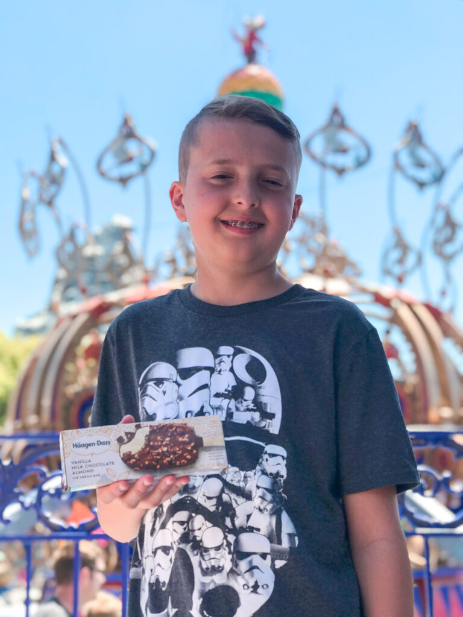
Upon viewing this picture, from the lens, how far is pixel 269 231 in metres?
0.94

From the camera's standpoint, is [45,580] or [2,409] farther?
[2,409]

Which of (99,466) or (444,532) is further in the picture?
(444,532)

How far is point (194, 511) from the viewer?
0.83 m

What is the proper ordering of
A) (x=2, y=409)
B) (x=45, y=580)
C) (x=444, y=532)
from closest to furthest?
(x=444, y=532), (x=45, y=580), (x=2, y=409)

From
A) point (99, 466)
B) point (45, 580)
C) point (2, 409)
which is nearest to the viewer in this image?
point (99, 466)

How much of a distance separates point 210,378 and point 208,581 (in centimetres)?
28

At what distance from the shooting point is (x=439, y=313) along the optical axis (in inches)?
235

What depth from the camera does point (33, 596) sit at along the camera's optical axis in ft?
16.8

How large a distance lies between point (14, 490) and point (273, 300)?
155 cm

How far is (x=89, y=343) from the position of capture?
6.00m

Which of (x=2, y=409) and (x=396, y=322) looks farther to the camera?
(x=2, y=409)

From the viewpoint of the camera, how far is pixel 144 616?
2.79ft

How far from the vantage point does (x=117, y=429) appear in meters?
0.80

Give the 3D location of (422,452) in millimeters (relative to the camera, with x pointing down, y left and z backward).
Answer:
(1240, -1638, -5113)

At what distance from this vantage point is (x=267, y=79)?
581 cm

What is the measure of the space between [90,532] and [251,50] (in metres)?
5.54

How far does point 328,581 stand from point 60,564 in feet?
8.67

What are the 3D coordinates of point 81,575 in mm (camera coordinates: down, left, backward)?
(1352, 758, -3012)

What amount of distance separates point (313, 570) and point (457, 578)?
13.3 ft

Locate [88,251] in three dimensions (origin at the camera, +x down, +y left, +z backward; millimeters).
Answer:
(-567, 1420, -5930)

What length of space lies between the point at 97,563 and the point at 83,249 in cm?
334

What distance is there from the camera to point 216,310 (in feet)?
3.11
